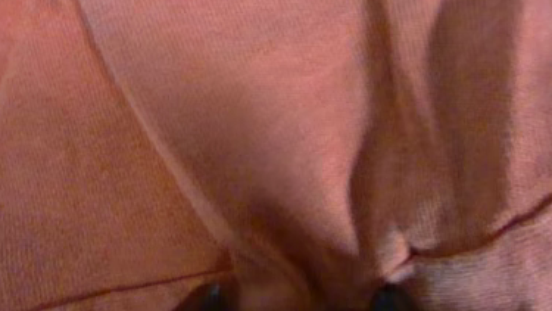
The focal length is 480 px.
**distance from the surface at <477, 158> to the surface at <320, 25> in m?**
~0.038 m.

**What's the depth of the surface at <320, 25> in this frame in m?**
~0.089 m.

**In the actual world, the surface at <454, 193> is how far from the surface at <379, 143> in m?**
~0.016 m.

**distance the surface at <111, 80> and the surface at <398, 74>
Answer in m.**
~0.058 m.

